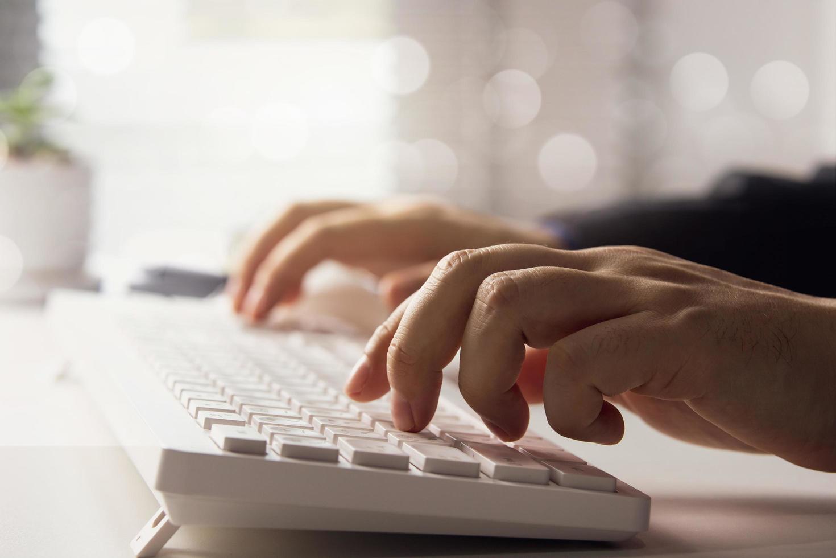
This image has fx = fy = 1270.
Q1. Depth reading at the keyboard key at (x=506, y=463)? No need to be exact. Say it as you would aloud.
A1. thirty centimetres

Q2. Tell me the distance between the camera and point (x=514, y=470). No need to be exact. Say it as you would aloud.
A2. thirty centimetres

Q3. How far is it from the keyboard key at (x=506, y=463) over to point (x=750, y=380)? No need to be exact. Say it as you would aloud.
A3. seven centimetres

Q4. I'd like to know the distance between point (x=514, y=470) and point (x=600, y=312). No need to be exact. Say it as you would aloud.
A4. five centimetres

